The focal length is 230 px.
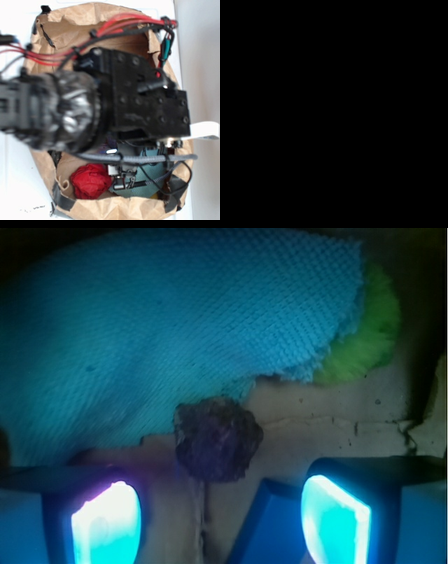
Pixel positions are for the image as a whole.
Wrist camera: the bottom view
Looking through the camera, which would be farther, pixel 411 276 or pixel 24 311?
pixel 411 276

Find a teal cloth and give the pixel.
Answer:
(176,333)

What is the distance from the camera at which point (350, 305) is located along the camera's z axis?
5.4cm

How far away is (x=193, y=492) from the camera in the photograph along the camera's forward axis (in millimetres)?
102

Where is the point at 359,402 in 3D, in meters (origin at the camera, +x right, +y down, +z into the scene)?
(0.067, 0.002, 0.103)

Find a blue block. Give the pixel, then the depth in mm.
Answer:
(269, 523), 97 mm

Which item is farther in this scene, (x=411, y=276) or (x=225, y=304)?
(x=411, y=276)

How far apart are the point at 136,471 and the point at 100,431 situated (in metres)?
0.03

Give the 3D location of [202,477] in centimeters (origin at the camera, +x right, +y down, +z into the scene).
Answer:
(-0.3, 2.6, 7.7)

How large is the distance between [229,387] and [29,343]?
64mm

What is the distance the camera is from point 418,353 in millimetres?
99

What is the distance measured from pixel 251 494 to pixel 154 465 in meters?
0.05

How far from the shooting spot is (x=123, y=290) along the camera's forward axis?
60 millimetres

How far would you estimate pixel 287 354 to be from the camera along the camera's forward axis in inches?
2.48

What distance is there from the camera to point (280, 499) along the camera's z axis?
96mm

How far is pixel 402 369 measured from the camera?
0.10 meters

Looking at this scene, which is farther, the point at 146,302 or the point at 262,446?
the point at 262,446

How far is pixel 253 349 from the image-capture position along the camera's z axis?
66 mm
